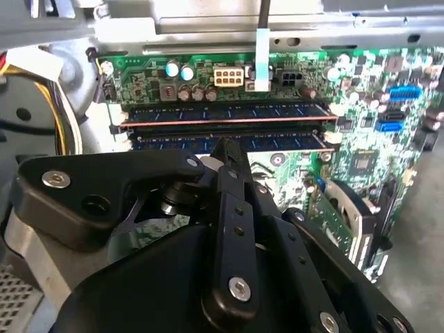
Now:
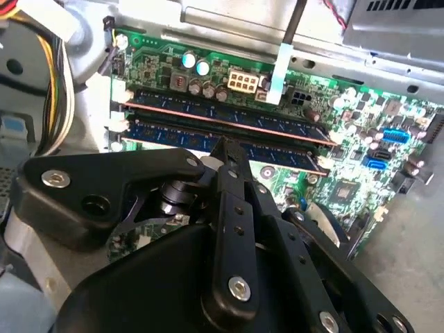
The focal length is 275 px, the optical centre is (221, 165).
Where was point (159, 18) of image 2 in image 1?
[136, 36]
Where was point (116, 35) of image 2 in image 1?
[100, 63]
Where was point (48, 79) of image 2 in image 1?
[53, 118]
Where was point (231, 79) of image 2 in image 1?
[216, 77]
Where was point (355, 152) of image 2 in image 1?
[365, 119]
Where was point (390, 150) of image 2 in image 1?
[403, 109]
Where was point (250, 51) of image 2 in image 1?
[232, 45]
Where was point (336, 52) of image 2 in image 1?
[320, 22]
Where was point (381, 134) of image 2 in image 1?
[388, 94]
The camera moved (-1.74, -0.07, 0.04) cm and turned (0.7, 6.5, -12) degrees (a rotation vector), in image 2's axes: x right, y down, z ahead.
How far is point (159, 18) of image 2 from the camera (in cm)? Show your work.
In image 1: (136, 36)
Lens distortion: small
With the camera's turn undone = (136, 36) rotated by (-0.7, -6.5, 12) degrees = (131, 17)
Shift in x = 131 − 159 = -28 px
Pixels from centre = 131 − 221 = -90 px
Depth = (focal length × move right − pixels from centre × move ahead) / shift = (275 × (-1.74) − (-90) × 0.04) / (-28) = (-478.5 − (-3.6)) / (-28) = -474.9 / (-28) = 17.0 cm
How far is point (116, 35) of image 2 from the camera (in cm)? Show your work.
In image 1: (100, 63)
Lens distortion: small
With the camera's turn undone = (100, 63) rotated by (-0.7, -6.5, 12) degrees = (87, 34)
Shift in x = 87 − 116 = -29 px
Pixels from centre = 87 − 221 = -134 px
Depth = (focal length × move right − pixels from centre × move ahead) / shift = (275 × (-1.74) − (-134) × 0.04) / (-29) = (-478.5 − (-5.36)) / (-29) = -473.14 / (-29) = 16.3 cm
